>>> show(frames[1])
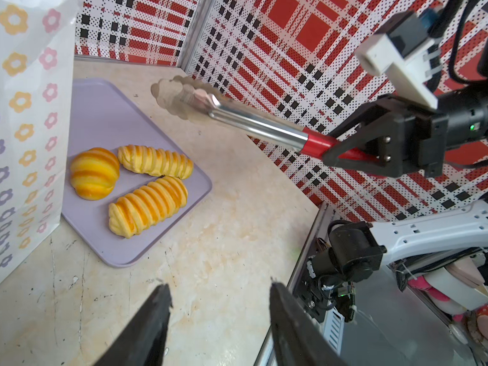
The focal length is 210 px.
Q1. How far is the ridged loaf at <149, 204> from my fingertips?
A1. approximately 26.6 cm

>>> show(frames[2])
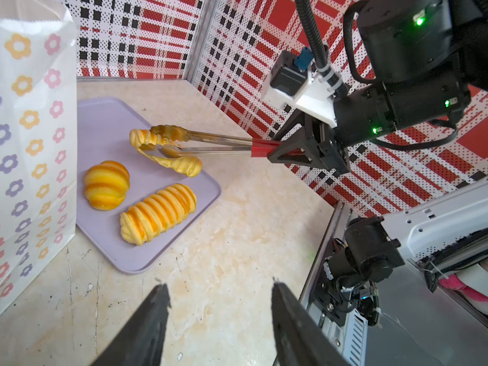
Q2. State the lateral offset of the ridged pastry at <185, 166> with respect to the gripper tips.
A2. 5.9 cm to the left

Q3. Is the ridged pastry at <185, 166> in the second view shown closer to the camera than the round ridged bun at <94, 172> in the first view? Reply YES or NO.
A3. NO

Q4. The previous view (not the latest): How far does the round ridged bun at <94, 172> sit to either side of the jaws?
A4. 18.6 cm to the left

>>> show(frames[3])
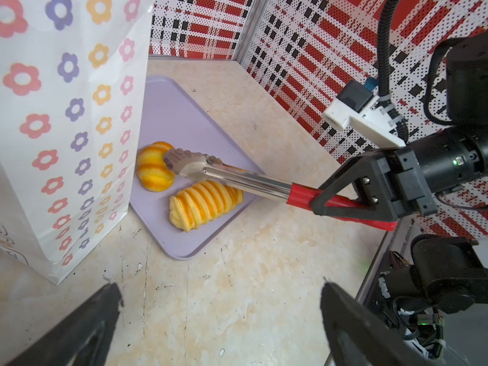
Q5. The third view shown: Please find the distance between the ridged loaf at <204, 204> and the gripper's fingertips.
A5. approximately 23.1 cm

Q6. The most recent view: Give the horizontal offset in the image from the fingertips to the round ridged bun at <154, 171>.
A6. 9.8 cm to the left

